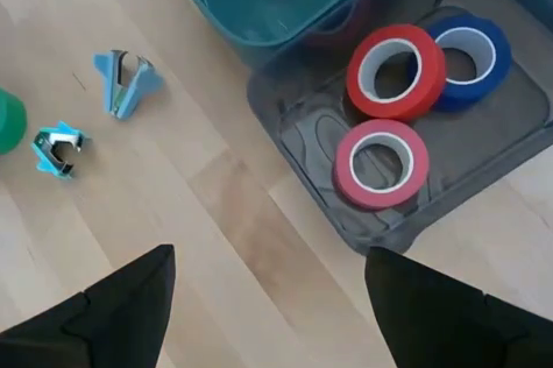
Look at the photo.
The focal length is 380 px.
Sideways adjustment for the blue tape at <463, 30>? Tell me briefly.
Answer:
Looks like 14.7cm to the right.
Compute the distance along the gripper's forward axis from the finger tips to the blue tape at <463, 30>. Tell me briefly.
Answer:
The blue tape at <463, 30> is 19.2cm ahead.
